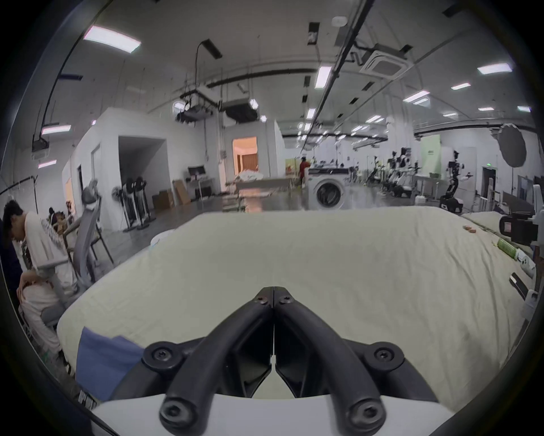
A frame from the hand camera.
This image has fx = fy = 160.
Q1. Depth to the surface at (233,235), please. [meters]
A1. 0.72

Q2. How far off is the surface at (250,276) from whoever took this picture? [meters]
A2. 0.43

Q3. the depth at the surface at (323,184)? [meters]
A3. 2.20

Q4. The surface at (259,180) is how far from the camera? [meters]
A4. 2.07

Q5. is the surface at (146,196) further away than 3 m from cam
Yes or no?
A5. Yes.

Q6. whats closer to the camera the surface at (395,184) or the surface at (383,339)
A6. surface at (383,339)

